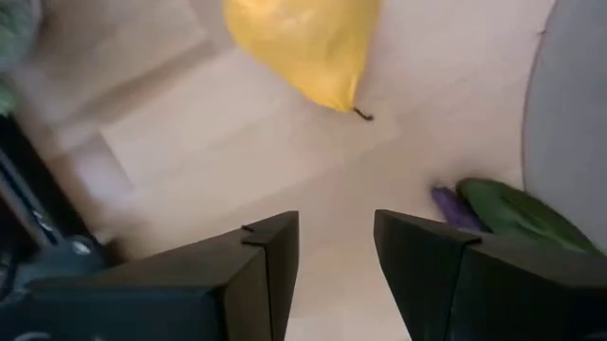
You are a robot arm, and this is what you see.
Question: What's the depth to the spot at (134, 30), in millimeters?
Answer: That's 192 mm.

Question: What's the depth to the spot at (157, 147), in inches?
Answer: Somewhere near 8.5 in.

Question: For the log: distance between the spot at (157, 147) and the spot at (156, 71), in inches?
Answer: approx 2.0 in

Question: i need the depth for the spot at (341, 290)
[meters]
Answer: 0.229 m or so.

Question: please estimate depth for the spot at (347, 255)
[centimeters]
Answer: I'd say 22.0 cm.

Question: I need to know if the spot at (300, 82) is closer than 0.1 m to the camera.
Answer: No

